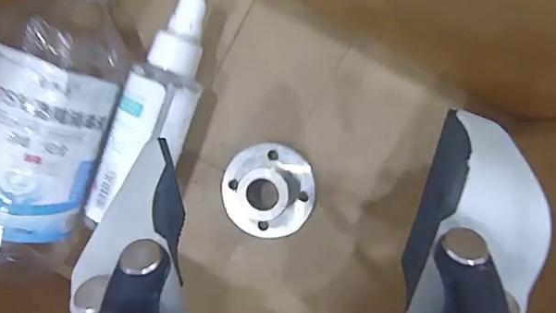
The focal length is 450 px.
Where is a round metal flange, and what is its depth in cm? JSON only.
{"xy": [267, 188], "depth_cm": 26.8}
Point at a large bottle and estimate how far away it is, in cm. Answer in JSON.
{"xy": [57, 62], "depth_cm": 21.6}
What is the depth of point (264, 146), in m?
0.262
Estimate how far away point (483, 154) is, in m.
0.089
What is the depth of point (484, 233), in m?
0.084
